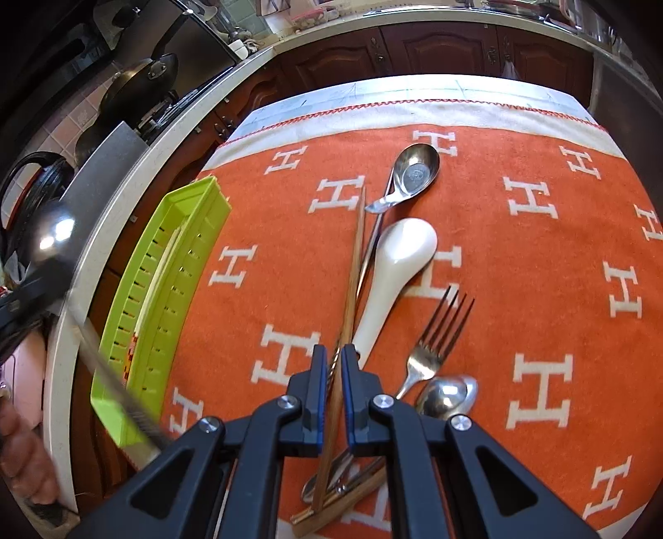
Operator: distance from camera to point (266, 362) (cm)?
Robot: The depth is 17.2 centimeters.
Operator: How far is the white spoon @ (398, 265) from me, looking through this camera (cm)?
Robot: 15.2 centimeters, roughly.
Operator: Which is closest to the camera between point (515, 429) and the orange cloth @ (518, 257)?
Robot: It looks like point (515, 429) is nearer.
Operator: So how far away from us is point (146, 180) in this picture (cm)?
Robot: Roughly 30.9 centimeters.
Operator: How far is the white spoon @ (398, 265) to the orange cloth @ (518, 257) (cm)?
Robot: Looks like 8.9 centimeters.
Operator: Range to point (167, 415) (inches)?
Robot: About 7.2 inches from the camera.
